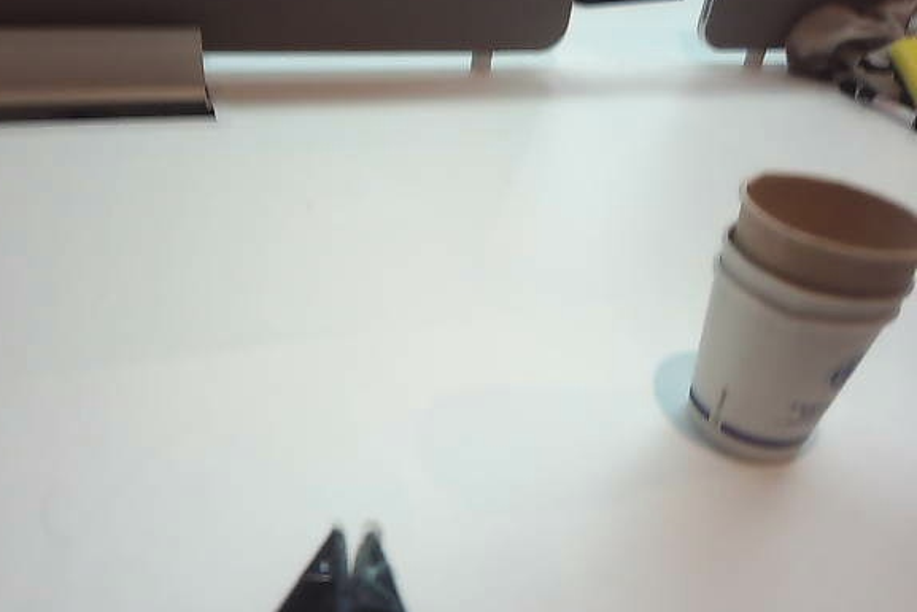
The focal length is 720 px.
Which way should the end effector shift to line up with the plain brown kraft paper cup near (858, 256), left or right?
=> right
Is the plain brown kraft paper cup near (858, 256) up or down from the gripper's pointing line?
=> down
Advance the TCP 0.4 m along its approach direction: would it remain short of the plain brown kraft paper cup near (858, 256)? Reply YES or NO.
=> NO
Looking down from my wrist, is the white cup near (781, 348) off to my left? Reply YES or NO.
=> NO
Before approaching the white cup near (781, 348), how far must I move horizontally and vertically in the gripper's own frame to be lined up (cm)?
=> right 15.2 / down 8.9
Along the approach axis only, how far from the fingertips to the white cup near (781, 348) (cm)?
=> 17.6
